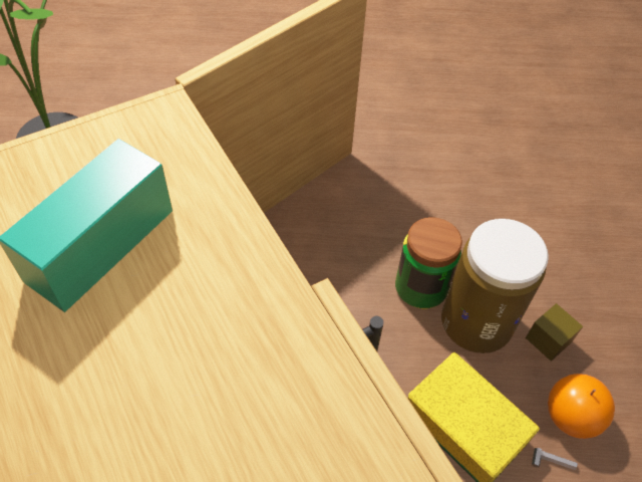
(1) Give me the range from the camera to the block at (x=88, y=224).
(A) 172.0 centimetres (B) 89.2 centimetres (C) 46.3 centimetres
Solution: (C) 46.3 centimetres
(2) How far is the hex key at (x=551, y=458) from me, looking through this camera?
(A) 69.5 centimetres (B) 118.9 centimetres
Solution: (A) 69.5 centimetres
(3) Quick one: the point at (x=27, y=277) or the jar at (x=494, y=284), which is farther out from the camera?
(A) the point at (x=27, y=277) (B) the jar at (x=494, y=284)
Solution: (B) the jar at (x=494, y=284)
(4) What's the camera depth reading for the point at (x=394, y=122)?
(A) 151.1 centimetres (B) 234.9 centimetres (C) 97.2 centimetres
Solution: (C) 97.2 centimetres
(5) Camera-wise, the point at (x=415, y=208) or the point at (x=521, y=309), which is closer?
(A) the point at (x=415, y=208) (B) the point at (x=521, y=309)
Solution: (B) the point at (x=521, y=309)
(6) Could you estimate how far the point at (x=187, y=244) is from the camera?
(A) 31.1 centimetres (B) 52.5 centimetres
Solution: (B) 52.5 centimetres
